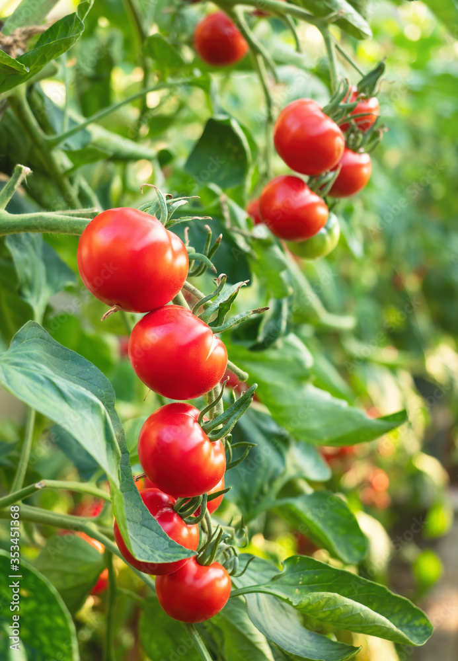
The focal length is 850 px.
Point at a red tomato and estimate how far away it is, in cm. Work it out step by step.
Pixel: (131, 260)
Endpoints: (82, 234), (180, 287)
Span in pixels = sqrt((180 - 82)^2 + (287 - 234)^2) = 111 px
Real span ≈ 4.3 cm
Depth = focal length * real span / span in pixels = 850 * 4.3 / 111 = 32.9 cm
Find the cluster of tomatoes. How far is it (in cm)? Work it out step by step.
Pixel: (173, 373)
Endpoints: (133, 211), (203, 618)
Span in pixels = sqrt((203 - 133)^2 + (618 - 211)^2) = 413 px
Real span ≈ 16.4 cm
Depth = focal length * real span / span in pixels = 850 * 16.4 / 413 = 33.8 cm
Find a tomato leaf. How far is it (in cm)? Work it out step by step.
Pixel: (348, 601)
Endpoints: (275, 575), (431, 632)
Span in pixels = sqrt((431 - 275)^2 + (632 - 575)^2) = 166 px
Real span ≈ 7.6 cm
Depth = focal length * real span / span in pixels = 850 * 7.6 / 166 = 38.9 cm
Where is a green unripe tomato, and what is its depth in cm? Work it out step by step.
Pixel: (318, 241)
Endpoints: (297, 254), (340, 227)
Span in pixels = sqrt((340 - 297)^2 + (254 - 227)^2) = 51 px
Real span ≈ 2.8 cm
Depth = focal length * real span / span in pixels = 850 * 2.8 / 51 = 46.7 cm
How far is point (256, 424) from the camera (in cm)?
53.5
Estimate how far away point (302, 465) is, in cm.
54.7
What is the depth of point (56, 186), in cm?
51.5
